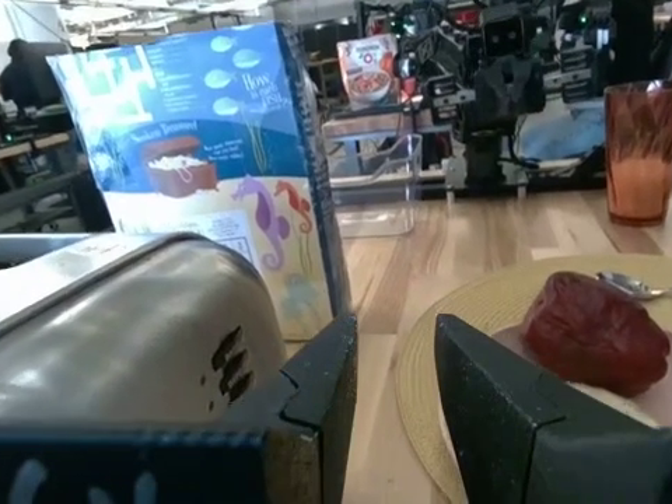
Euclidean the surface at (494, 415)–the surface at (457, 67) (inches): 21.6
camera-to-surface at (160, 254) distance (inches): 6.6
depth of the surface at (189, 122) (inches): 14.4
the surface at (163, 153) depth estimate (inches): 15.1
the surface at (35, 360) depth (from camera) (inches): 4.7
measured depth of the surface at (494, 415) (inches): 2.7
